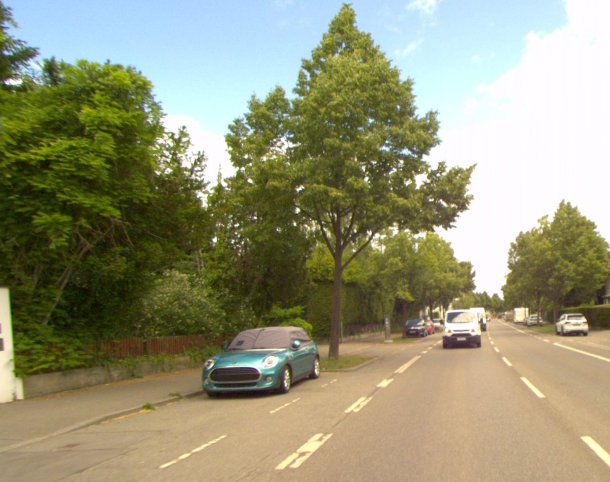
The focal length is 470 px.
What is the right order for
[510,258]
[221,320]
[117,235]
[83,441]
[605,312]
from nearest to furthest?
[83,441] → [117,235] → [221,320] → [605,312] → [510,258]

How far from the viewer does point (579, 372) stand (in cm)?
1105

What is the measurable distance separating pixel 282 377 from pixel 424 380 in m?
3.98

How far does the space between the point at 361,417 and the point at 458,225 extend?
9.81 meters

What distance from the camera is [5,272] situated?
11.3 m

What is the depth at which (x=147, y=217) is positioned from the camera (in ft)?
40.4

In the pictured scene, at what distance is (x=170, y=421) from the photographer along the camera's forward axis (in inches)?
353

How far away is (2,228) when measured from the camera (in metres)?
11.3

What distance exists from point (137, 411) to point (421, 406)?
17.2 feet

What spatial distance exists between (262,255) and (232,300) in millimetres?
2368

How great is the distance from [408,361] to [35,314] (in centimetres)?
1110

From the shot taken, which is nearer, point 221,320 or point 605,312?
point 221,320

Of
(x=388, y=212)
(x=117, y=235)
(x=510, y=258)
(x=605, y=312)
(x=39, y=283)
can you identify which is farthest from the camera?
(x=510, y=258)

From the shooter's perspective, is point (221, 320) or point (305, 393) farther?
point (221, 320)

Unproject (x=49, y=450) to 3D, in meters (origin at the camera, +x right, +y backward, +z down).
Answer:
(-3.33, -7.47, 2.95)

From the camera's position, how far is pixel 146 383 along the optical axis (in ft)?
44.8

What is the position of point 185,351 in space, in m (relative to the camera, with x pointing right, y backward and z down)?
(-3.46, -16.19, 3.51)

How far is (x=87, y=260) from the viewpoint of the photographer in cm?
1211

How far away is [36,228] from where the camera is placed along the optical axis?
10647 mm

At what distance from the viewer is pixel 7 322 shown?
1111cm

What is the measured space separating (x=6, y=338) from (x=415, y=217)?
1169 cm

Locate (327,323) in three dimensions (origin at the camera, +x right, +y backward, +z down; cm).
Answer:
(155, -2970, 509)

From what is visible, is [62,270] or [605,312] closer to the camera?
[62,270]
